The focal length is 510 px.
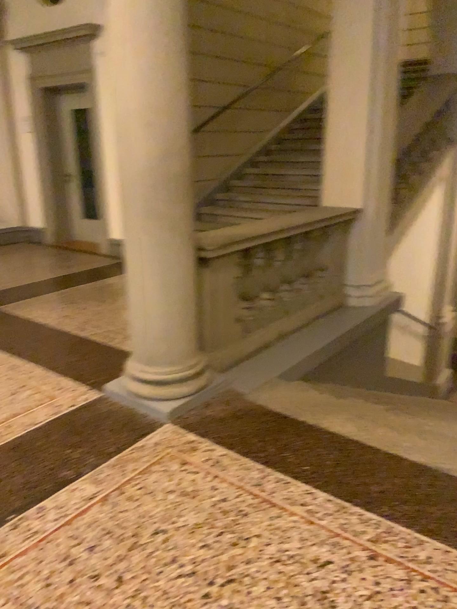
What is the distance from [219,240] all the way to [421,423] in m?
1.52

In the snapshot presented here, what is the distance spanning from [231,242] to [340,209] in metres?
1.58

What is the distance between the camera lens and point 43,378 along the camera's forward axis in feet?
10.7

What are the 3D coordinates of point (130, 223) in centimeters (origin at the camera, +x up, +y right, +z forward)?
(39, -51, 266)

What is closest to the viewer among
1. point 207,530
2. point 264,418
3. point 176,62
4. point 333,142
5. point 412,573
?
point 412,573

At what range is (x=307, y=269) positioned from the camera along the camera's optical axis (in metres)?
4.02

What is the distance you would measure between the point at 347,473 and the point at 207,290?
4.33 feet

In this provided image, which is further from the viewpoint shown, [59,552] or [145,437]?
[145,437]

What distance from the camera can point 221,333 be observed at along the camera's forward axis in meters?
3.24

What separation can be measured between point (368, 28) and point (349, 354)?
8.77 feet

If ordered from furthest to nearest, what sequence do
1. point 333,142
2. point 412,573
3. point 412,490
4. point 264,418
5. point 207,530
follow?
point 333,142
point 264,418
point 412,490
point 207,530
point 412,573

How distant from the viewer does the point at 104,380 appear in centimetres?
322

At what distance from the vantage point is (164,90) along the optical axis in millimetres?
2436

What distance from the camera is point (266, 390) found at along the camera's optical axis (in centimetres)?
306

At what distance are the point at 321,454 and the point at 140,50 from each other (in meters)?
2.12

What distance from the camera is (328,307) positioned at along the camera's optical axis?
14.2ft

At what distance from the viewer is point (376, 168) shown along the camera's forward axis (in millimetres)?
4383

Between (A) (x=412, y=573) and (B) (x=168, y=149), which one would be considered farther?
(B) (x=168, y=149)

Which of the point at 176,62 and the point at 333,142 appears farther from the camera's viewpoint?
the point at 333,142

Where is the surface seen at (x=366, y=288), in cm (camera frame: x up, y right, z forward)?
(9, 130, 473)

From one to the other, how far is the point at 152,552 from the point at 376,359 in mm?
3140

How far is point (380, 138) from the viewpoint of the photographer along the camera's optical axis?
4.32 meters

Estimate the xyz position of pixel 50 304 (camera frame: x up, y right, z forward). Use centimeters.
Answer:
(-6, -164, 467)
